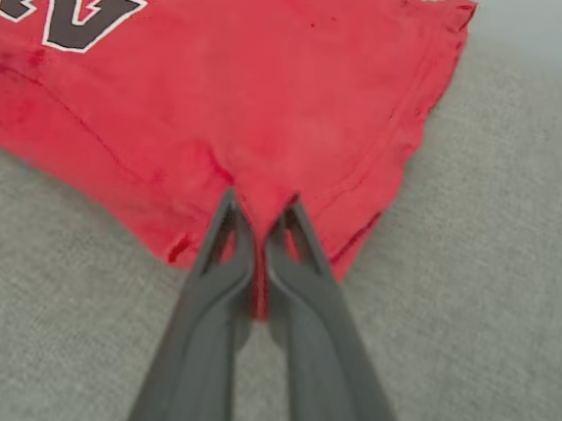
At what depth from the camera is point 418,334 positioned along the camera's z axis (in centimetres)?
19.5

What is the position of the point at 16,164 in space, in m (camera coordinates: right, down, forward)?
(-0.109, -0.019, 0.199)

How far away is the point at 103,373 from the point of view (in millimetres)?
167

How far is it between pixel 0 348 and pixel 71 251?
0.130 feet

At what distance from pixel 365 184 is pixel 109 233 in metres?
0.11

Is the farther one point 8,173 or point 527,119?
point 527,119

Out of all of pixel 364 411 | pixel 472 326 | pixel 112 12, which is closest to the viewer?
pixel 364 411

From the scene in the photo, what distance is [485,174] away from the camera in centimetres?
24.6

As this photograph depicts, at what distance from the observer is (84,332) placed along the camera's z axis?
17.2cm

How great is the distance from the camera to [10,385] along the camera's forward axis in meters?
0.16

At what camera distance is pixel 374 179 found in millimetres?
216

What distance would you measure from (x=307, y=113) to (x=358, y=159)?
0.03 meters

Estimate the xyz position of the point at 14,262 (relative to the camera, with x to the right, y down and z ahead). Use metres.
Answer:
(-0.097, 0.019, 0.179)

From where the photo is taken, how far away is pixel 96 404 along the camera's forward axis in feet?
0.53

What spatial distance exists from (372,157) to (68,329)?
140 mm

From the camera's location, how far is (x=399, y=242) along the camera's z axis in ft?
0.70

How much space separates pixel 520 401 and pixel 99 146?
0.18m

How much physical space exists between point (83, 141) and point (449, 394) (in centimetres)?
16.7

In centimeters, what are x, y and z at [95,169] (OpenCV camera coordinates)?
(-7.2, -1.7, 19.0)

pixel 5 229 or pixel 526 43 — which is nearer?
pixel 5 229

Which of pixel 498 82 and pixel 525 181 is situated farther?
pixel 498 82

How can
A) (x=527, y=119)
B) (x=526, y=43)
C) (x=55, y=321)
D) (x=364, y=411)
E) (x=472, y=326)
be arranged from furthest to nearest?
(x=526, y=43), (x=527, y=119), (x=472, y=326), (x=55, y=321), (x=364, y=411)

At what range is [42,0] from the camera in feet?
0.77
